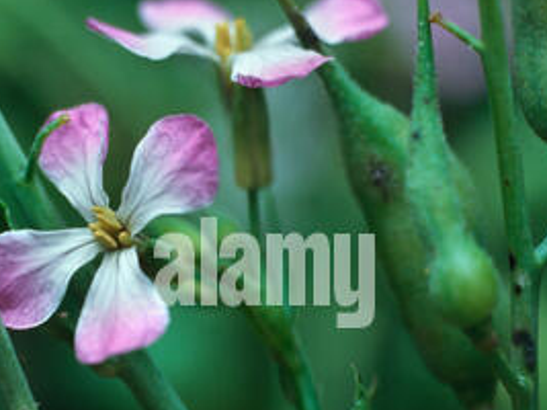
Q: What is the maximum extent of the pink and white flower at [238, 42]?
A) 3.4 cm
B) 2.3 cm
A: A
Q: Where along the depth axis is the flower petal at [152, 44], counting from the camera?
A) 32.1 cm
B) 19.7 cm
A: B
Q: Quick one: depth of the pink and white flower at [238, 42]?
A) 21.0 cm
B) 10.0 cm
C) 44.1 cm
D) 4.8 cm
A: A
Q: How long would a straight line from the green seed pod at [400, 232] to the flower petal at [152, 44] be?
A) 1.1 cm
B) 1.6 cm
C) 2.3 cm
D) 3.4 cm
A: D
